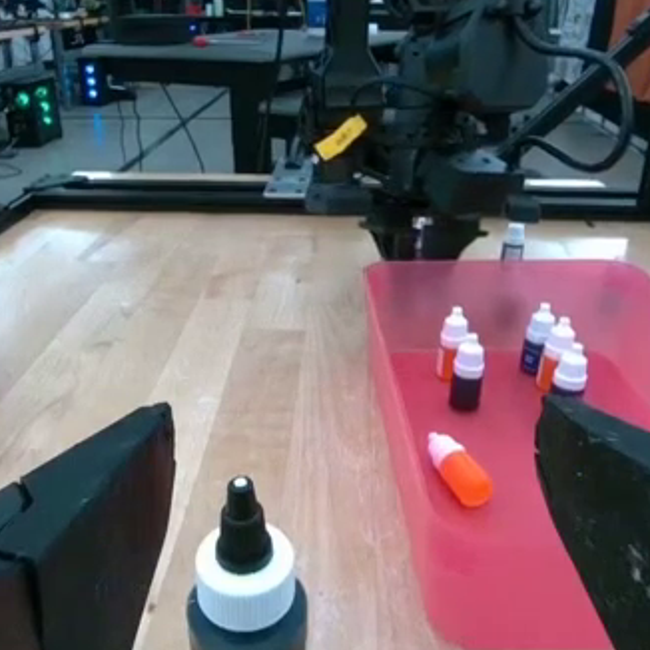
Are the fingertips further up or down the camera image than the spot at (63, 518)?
Up.

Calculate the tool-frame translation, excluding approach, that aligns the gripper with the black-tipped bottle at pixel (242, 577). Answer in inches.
0.9 inches to the left; 2.9 inches down.

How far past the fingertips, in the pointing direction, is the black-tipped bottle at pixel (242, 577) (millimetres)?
Approx. 43 millimetres.

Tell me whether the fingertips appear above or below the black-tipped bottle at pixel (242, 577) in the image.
Above.

